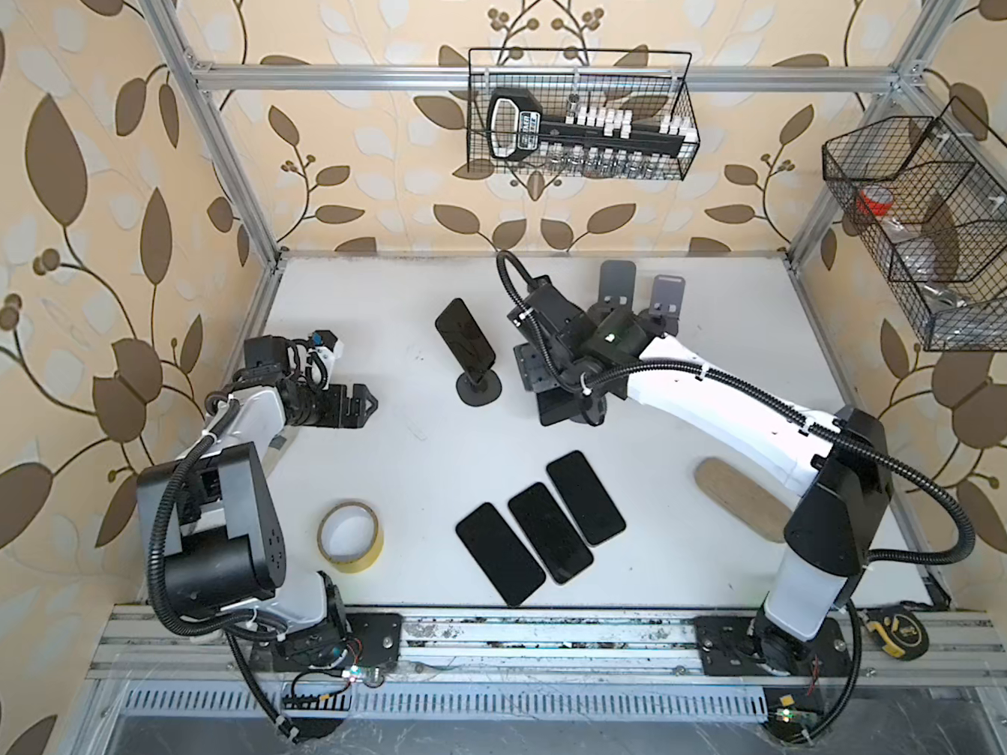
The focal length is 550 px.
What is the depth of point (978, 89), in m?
0.799
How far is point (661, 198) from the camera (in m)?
1.145
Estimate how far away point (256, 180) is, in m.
1.119
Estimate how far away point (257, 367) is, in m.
0.735
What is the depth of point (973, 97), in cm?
79.6
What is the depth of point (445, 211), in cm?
117.9
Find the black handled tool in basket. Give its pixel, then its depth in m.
(518, 127), 0.856 m
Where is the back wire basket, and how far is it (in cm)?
(623, 114), 82.5 cm
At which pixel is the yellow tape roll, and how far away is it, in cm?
(352, 567), 83.0 cm
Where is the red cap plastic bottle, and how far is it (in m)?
(875, 200), 0.891 m
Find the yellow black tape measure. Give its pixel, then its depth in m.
(905, 635), 0.736 m
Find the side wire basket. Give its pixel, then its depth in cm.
(981, 258), 74.3 cm
